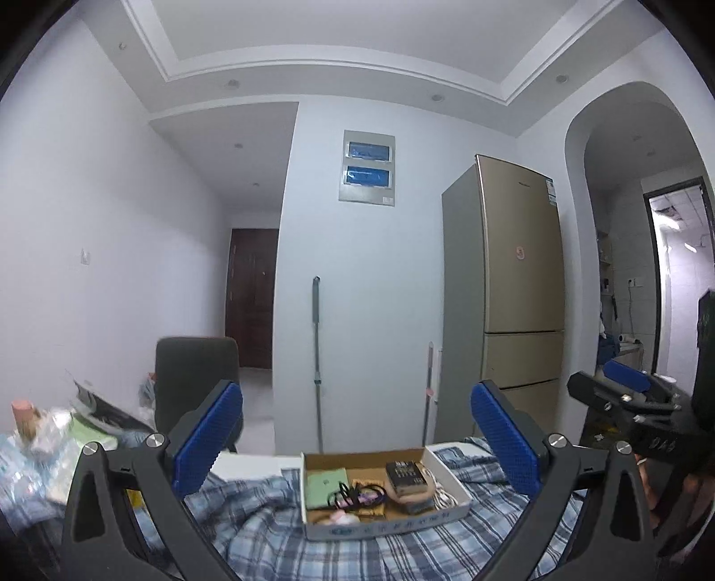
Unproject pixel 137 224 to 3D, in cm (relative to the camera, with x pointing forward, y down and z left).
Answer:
(160.0, -61.7, 174.3)

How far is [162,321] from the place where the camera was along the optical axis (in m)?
2.137

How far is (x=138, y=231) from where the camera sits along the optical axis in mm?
1625

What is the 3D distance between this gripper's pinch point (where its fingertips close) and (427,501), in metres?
0.346

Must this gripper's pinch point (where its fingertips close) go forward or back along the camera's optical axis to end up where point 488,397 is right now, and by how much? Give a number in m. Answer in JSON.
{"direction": "back", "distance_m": 0.034}

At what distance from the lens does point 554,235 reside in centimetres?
111.7

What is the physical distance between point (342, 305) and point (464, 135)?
1.520m

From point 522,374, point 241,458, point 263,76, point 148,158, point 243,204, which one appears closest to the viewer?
point 241,458

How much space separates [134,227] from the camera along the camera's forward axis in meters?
1.560

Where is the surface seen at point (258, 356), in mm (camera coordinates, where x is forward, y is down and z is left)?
(3918, 825, 1486)

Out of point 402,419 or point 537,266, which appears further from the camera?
point 402,419

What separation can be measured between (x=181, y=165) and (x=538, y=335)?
10.529ft

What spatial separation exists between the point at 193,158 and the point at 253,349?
279.7 cm

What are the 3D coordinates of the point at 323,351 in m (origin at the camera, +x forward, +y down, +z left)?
(1.471, 0.272, 0.182)

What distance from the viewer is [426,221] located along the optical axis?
1567 mm

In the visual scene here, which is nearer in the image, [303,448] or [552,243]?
[552,243]

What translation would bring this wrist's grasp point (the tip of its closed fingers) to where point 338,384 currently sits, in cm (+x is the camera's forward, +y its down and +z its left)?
(134.4, 42.4, 10.6)

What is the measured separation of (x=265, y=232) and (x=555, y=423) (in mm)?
4236

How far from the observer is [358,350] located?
58.92 inches

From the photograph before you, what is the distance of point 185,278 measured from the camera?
2.609 m

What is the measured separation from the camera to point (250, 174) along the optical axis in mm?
2712

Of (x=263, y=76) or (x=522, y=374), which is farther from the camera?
(x=263, y=76)

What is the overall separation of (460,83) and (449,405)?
202.4 centimetres

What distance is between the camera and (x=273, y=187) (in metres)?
3.104

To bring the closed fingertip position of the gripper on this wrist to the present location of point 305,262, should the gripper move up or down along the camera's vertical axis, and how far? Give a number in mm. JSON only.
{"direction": "up", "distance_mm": 249}

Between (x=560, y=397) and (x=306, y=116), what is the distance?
2398 mm

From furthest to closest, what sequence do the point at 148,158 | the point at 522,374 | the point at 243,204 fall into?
the point at 243,204
the point at 148,158
the point at 522,374
